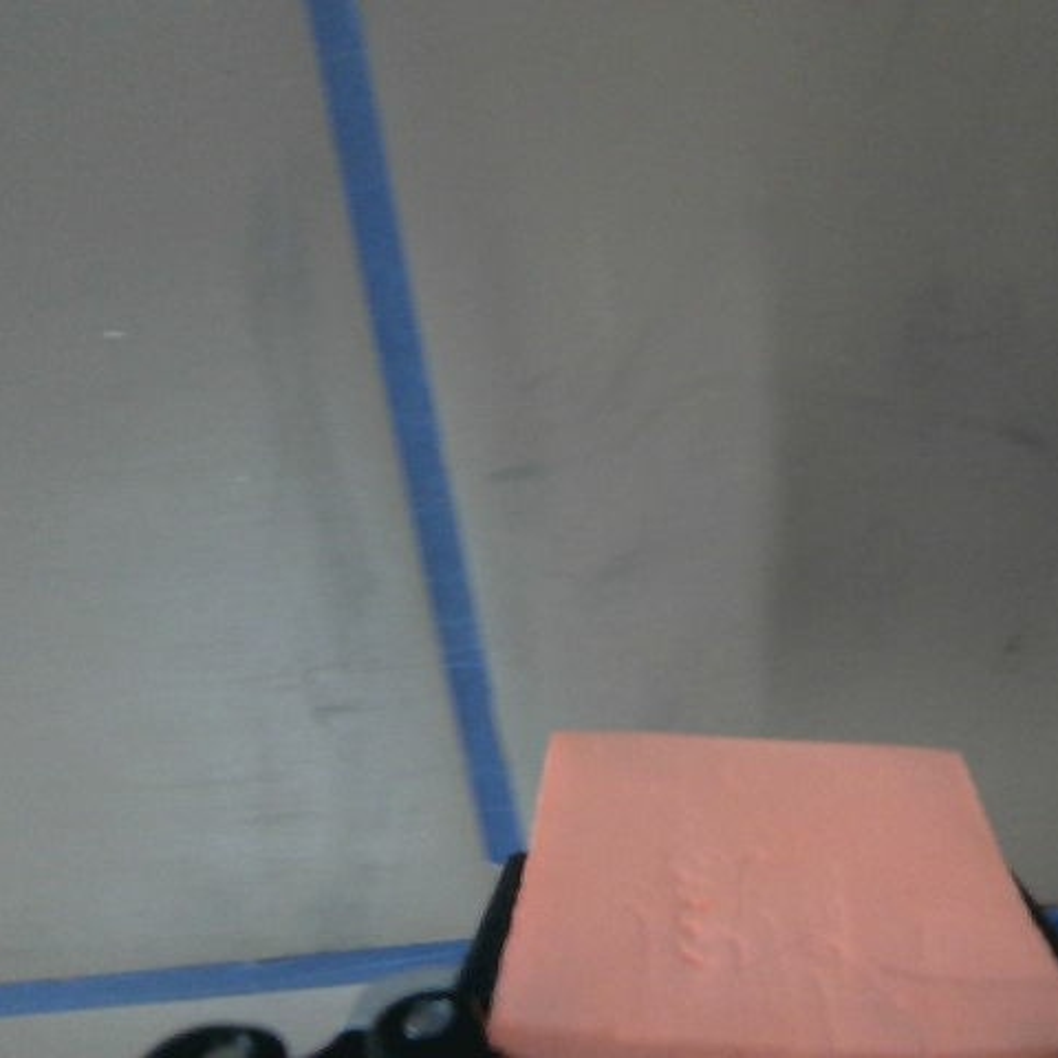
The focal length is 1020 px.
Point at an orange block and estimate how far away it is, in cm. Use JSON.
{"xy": [739, 898], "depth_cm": 11.9}
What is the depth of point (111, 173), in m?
0.210
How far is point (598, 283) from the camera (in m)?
0.214
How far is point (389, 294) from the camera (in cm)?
21.6
